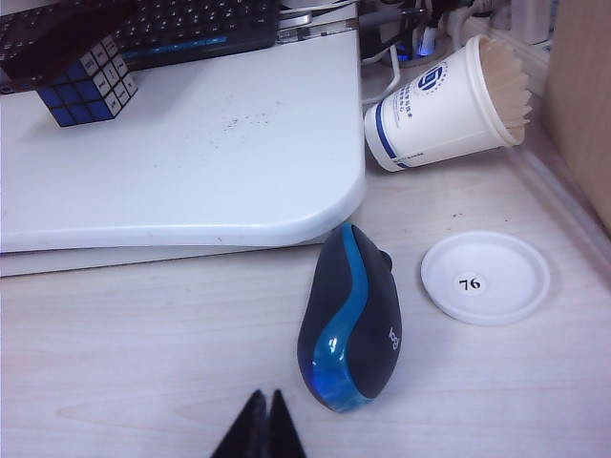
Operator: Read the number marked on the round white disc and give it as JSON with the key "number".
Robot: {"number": 76}
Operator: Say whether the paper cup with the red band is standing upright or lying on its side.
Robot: The cup is lying on its side, but its band is blue, not red.
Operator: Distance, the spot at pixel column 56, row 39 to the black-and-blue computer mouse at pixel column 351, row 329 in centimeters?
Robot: Around 35.2 cm
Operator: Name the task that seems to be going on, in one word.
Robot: Grasping
